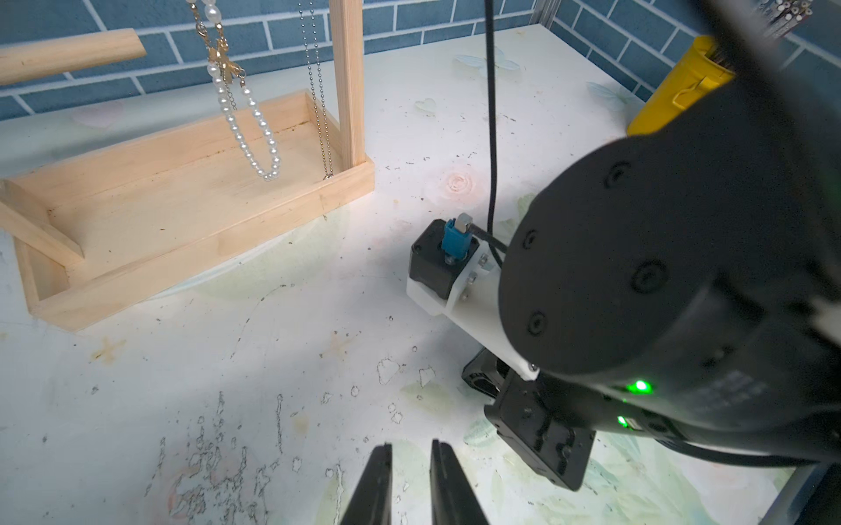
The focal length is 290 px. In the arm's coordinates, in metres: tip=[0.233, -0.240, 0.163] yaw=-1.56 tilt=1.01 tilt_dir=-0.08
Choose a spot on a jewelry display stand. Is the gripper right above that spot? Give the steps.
Jewelry display stand: at (127, 217)
Going straight down, the gripper lands at: (383, 458)
Error right in the image ~ -0.264 m
Error up in the image ~ 0.197 m
Image right, in the arm's axes = (cos(yaw), sin(yaw)) = (cos(-1.56), sin(-1.56)) = (0.011, -1.000)
Image up, in the arm's axes = (-sin(yaw), cos(yaw)) = (1.000, 0.011)
Move = error right * image right + error up * image up = -0.264 * (0.011, -1.000) + 0.197 * (1.000, 0.011) = (0.194, 0.266) m
New position = tip + move = (0.233, -0.240) + (0.194, 0.266) = (0.427, 0.026) m
Length of the move = sqrt(0.194**2 + 0.266**2) = 0.329 m
Lined up (within 0.02 m)? 0.329 >= 0.02, so no
